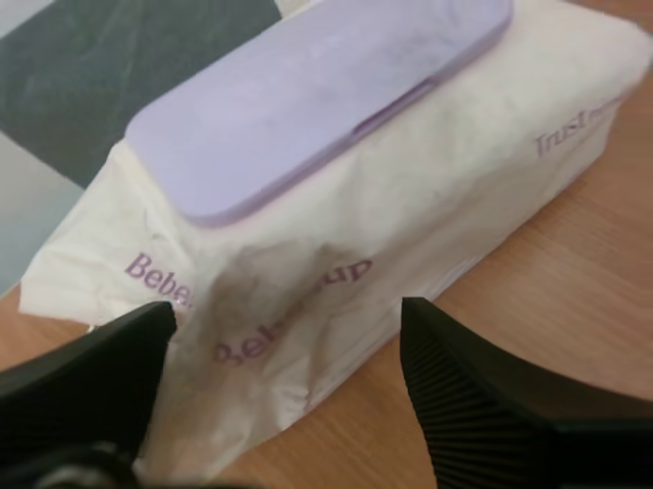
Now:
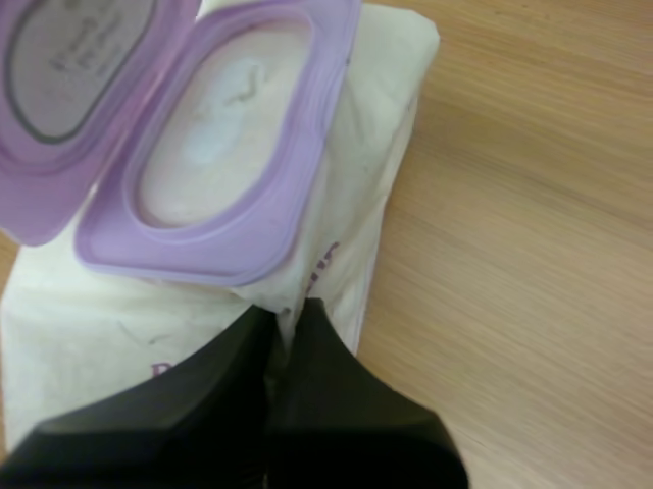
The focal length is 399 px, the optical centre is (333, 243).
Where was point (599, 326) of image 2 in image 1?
out of view
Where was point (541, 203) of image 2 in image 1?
out of view
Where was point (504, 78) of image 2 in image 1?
out of view
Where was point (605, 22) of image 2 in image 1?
out of view
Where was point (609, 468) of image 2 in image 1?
out of view
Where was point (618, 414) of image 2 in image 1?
out of view
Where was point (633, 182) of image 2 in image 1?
out of view
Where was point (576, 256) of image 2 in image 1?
out of view
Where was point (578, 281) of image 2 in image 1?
out of view
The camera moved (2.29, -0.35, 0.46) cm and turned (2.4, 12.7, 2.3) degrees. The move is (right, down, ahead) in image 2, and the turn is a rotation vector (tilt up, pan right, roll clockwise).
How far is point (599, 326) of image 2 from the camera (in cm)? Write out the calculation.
Same point in image 1: out of view, so can't triangulate
Depth ≈ 15.3 cm
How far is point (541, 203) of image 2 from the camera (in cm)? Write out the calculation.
Same point in image 1: out of view, so can't triangulate
Depth ≈ 18.2 cm
